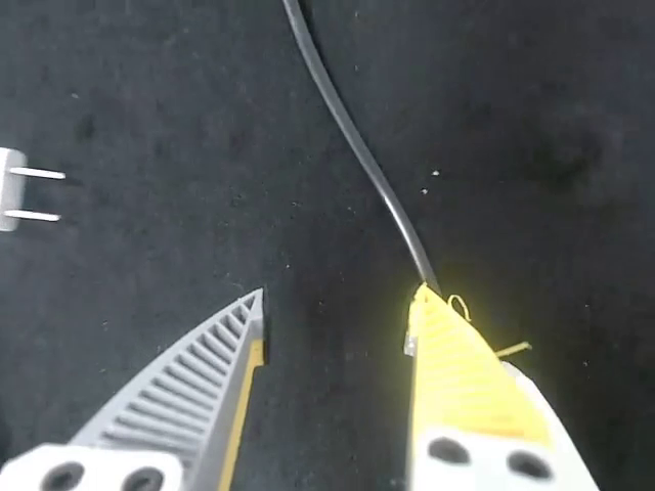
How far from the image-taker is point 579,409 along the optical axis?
0.487 ft

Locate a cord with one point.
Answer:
(348, 133)

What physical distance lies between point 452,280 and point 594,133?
0.066m

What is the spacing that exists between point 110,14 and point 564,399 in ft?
0.617

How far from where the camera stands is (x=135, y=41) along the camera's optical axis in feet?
0.482

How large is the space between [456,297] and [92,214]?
0.382 feet

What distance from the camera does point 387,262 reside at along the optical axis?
0.148 meters

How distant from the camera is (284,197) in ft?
0.482

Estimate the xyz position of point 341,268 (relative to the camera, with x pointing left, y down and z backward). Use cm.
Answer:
(-0.8, 0.9, -14.7)

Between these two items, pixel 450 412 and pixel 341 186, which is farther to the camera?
pixel 341 186

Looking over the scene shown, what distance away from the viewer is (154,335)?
0.473ft

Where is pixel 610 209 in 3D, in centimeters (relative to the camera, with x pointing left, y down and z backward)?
(-9.5, -0.9, -15.1)

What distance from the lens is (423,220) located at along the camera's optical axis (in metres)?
0.148

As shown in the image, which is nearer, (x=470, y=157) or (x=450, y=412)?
(x=450, y=412)

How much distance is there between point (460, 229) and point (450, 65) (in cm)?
5.3

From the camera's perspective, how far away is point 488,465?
0.231 feet

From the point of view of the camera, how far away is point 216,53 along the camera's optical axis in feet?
0.485
